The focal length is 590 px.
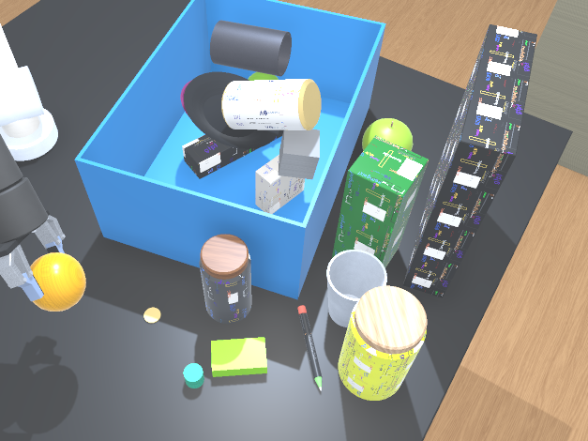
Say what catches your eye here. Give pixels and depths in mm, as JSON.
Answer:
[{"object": "jar", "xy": [226, 278], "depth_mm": 687}, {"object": "box", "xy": [473, 158], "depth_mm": 612}, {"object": "block", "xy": [238, 357], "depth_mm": 737}, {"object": "pen", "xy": [310, 345], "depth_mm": 761}]

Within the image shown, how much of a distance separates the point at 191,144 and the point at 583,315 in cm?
136.4

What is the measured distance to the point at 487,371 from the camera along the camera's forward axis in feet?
5.422

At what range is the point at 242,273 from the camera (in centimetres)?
70.0

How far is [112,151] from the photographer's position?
0.796 meters

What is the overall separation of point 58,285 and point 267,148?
1.461 ft

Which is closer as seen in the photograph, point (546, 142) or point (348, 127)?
point (348, 127)

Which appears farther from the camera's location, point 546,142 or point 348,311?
point 546,142

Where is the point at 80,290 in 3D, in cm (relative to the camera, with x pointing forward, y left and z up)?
(64.7, 23.8, -7.8)

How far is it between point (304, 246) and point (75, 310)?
32.9 cm

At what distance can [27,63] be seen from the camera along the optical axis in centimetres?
107.3

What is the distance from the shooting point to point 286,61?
3.083ft

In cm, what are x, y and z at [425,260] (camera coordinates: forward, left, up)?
(77.0, -16.7, -5.1)

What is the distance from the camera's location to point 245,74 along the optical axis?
106.1 centimetres

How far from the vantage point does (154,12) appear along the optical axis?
1177 millimetres

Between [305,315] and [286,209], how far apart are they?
0.182 meters

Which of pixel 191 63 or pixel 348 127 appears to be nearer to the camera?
pixel 348 127

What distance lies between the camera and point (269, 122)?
2.551 ft
